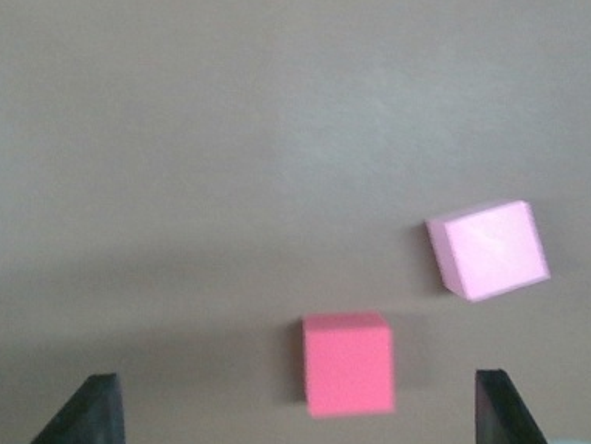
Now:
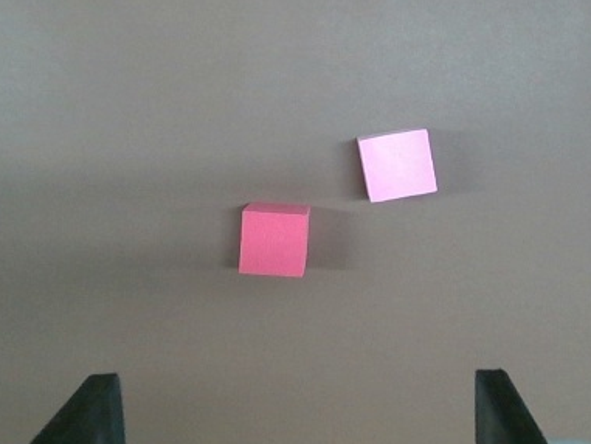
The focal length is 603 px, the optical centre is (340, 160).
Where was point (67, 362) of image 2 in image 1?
out of view
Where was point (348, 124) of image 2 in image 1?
[413, 204]
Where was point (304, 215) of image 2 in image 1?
[384, 327]
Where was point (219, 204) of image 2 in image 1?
[262, 323]
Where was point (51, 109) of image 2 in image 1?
[32, 224]
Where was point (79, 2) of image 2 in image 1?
[63, 84]
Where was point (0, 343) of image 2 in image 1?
out of view
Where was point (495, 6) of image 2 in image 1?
[568, 49]
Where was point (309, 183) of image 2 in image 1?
[373, 283]
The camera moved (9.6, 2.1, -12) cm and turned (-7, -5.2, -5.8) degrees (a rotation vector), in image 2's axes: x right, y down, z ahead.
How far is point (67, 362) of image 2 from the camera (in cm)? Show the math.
Match in image 1: out of view, so can't triangulate
Depth by eye ≈ 63.1 cm
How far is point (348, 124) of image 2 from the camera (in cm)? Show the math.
Match in image 1: (413, 204)
Lens distortion: small
Corrected for the turn = (413, 204) rotated by (7, 5.2, 5.8) degrees = (468, 140)
Disparity in x = 468 − 348 = 120 px
Pixels from centre = 468 − 340 = 128 px
Depth = (focal length × move right − pixels from centre × move ahead) ÷ disparity = (603 × 9.6 − 128 × (-12)) ÷ 120 = (5788.8 − (-1536)) ÷ 120 = 7324.8 ÷ 120 = 61.0 cm
